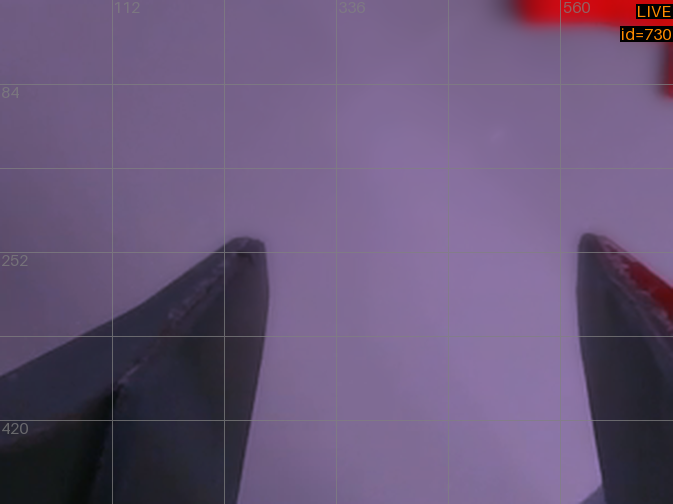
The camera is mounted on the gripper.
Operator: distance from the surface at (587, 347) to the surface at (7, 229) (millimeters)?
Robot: 212 millimeters.
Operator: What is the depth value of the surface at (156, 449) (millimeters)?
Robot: 94 millimeters.
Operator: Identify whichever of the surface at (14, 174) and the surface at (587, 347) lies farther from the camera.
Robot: The surface at (14, 174).
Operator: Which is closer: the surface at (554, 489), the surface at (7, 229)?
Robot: The surface at (7, 229).
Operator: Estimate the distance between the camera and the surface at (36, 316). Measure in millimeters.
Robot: 301 millimeters.
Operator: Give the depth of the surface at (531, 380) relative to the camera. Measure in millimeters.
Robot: 338 millimeters.
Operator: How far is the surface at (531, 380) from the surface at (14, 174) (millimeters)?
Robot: 201 millimeters.
